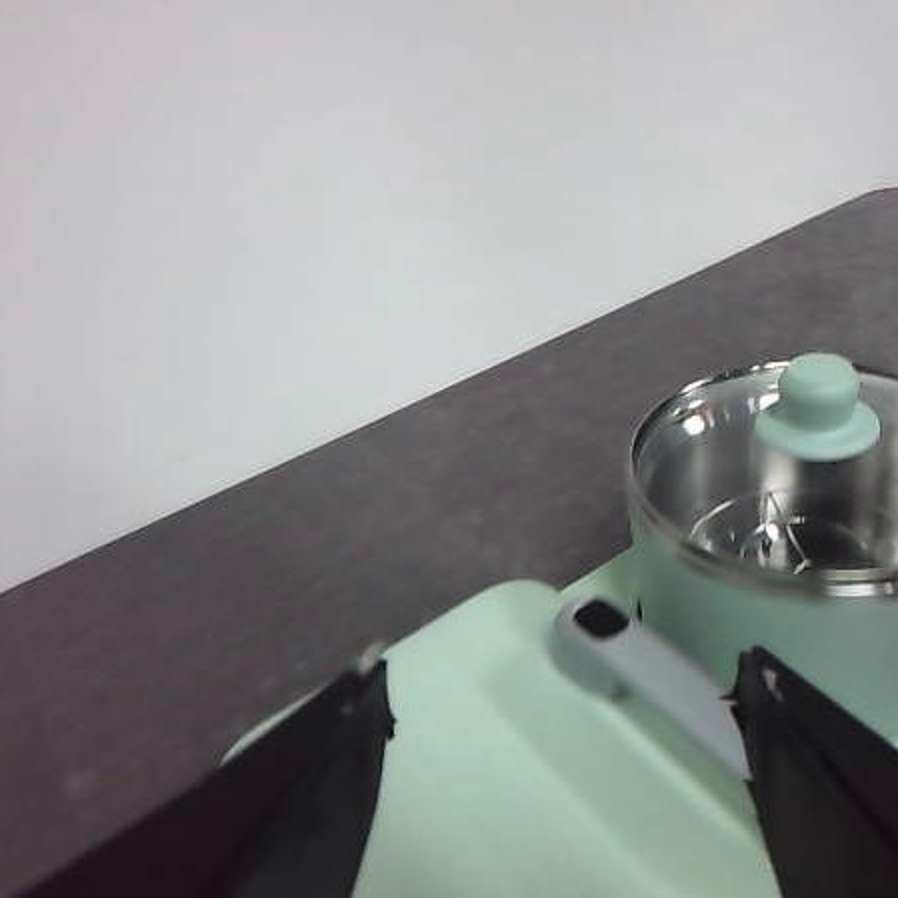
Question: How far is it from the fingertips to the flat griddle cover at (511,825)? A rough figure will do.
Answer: 9 inches

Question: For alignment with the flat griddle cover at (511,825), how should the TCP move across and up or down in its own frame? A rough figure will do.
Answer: 1 inch left and 7 inches down

